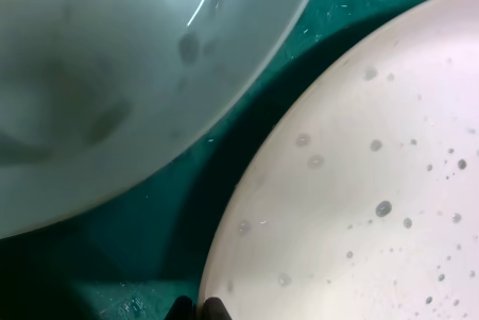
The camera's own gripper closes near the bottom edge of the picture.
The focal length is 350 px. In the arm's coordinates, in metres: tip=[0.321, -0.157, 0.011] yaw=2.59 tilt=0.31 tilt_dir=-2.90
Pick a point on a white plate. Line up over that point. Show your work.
White plate: pixel (325, 274)
Spot straight below the gripper: (184, 287)
Gap right in the picture ≈ 0.046 m
Gap up in the picture ≈ 0.002 m
Picture right, in the arm's axes = (cos(yaw), sin(yaw)) = (cos(2.59), sin(2.59)) = (-0.852, 0.524)
Picture up, in the arm's axes = (-sin(yaw), cos(yaw)) = (-0.524, -0.852)
Move = gap right · picture right + gap up · picture up = 0.046 · (-0.852, 0.524) + 0.002 · (-0.524, -0.852) = (-0.040, 0.022) m
Target = tip + move = (0.321, -0.157) + (-0.040, 0.022) = (0.281, -0.135) m
Length of the move = √((-0.040)² + 0.022²) = 0.046 m
Lined up before moving (within 0.02 m)? 0.046 ≥ 0.02, so no
